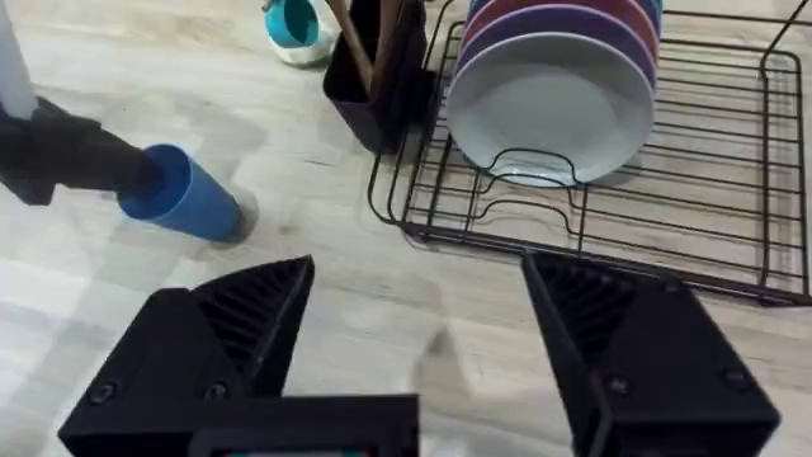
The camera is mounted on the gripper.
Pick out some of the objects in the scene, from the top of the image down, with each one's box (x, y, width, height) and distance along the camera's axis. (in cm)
black wire dish rack: [368, 0, 444, 307]; 45.5 cm
wooden utensil: [326, 0, 47, 96]; 43.1 cm
black utensil holder: [324, 0, 104, 154]; 42.3 cm
wooden utensil: [372, 0, 29, 94]; 42.1 cm
purple plate: [454, 4, 202, 85]; 34.6 cm
white plate: [448, 32, 207, 155]; 42.0 cm

